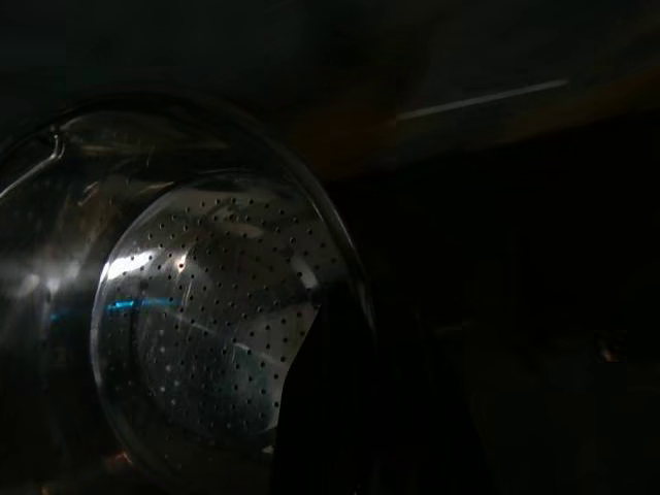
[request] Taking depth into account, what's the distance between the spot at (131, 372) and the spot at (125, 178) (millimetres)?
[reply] ~80 mm
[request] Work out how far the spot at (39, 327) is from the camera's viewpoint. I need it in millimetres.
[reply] ~167 mm
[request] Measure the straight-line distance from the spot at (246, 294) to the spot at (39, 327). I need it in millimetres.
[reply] ~89 mm
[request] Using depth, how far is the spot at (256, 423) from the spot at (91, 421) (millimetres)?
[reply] ~74 mm
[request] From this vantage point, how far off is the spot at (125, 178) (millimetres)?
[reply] ~159 mm
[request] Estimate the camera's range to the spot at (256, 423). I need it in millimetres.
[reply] ~152 mm
